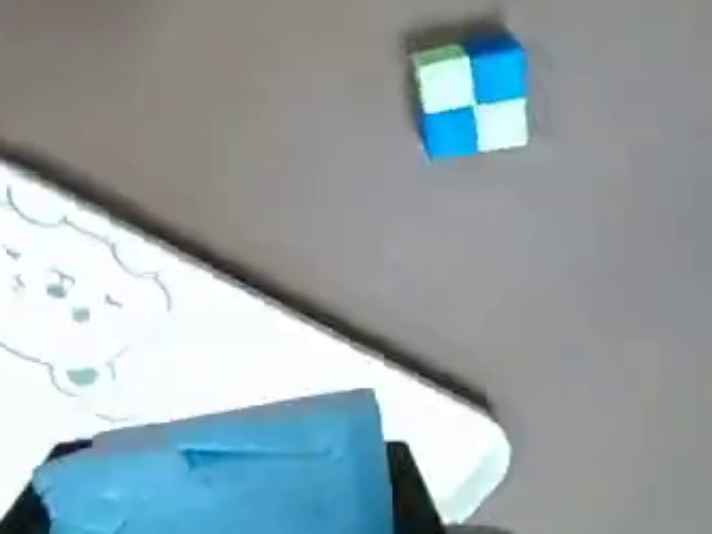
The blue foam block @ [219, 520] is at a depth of 13.4 cm.
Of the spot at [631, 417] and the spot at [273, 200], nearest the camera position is the spot at [273, 200].
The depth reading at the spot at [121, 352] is 38.5 cm.
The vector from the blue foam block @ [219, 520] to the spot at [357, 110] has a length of 23.0 cm.
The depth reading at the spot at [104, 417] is 40.3 cm.
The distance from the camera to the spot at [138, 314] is 37.6 cm.
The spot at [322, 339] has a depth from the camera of 38.5 cm.
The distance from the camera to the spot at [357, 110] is 33.8 cm.
